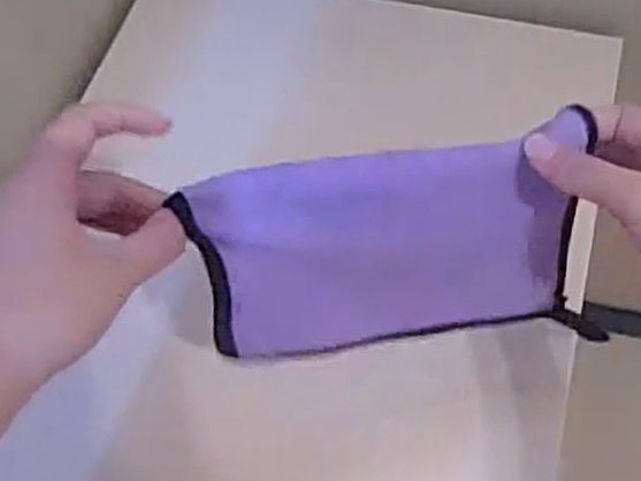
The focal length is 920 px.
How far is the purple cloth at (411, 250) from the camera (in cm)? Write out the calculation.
Edges: (185, 234), (578, 205)
Physical span ≈ 19.9 cm
Apparent span = √((578 - 185)² + (234 - 205)²) = 394 px
Depth = focal length · physical span / apparent span = 920 · 19.9 / 394 = 46.5 cm
